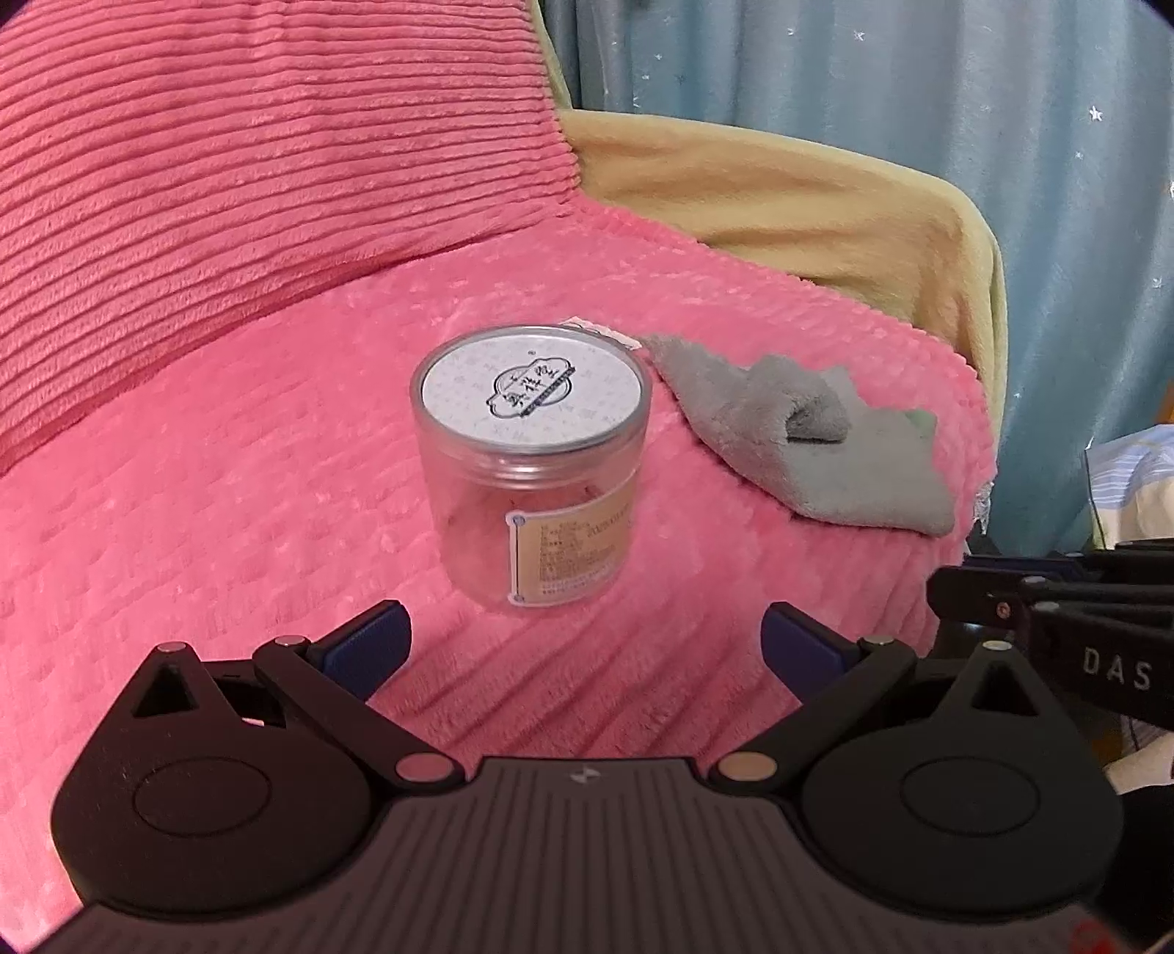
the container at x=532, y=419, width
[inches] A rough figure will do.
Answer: 3 inches
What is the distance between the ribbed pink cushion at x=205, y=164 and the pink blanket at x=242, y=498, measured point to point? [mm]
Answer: 304 millimeters
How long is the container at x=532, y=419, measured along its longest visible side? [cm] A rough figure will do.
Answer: 11 centimeters
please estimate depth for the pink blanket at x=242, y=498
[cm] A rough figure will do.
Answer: 24 centimeters
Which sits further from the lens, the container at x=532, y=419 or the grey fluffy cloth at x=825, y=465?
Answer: the grey fluffy cloth
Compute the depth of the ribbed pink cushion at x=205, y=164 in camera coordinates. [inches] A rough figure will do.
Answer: 12 inches
